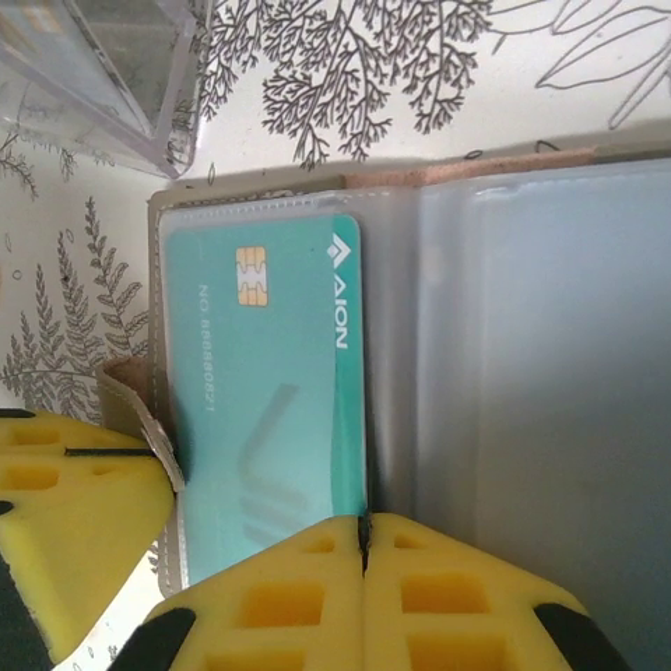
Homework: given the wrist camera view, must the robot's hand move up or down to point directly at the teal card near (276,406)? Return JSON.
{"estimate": "up"}
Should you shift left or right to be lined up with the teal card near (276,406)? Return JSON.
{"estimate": "left"}
